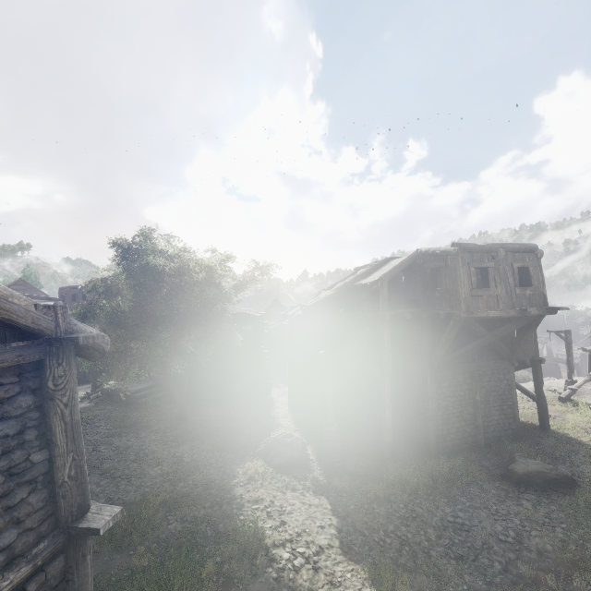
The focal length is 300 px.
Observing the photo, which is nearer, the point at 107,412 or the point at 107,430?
the point at 107,430

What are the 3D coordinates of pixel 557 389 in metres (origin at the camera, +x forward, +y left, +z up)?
(23.61, -20.92, -7.49)

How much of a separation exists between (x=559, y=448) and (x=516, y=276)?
27.8 feet

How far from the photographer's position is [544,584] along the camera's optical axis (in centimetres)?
756

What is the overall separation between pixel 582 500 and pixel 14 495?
1532 cm

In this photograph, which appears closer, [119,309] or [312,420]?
[119,309]

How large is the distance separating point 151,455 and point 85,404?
1114cm

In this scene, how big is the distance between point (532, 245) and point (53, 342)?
1755 centimetres

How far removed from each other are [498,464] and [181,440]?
48.1 feet

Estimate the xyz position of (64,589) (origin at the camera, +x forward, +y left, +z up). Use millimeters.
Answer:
(4551, 3562, -4529)

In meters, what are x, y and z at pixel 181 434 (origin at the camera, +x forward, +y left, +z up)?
(15.41, 5.95, -7.25)

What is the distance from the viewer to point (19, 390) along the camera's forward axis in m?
4.20

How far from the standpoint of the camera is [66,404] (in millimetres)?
4645

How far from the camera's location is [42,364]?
4.49 m

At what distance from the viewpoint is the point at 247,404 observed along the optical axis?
2191 centimetres

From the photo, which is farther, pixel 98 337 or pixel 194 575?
pixel 194 575

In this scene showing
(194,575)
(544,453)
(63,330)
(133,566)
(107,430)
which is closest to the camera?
(63,330)

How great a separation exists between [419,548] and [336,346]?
12791 mm

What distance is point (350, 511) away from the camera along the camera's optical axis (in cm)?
997

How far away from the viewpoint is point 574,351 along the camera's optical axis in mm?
45344

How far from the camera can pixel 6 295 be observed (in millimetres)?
4016

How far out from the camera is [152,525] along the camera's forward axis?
28.9ft

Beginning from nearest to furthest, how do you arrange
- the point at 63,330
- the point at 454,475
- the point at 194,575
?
the point at 63,330
the point at 194,575
the point at 454,475
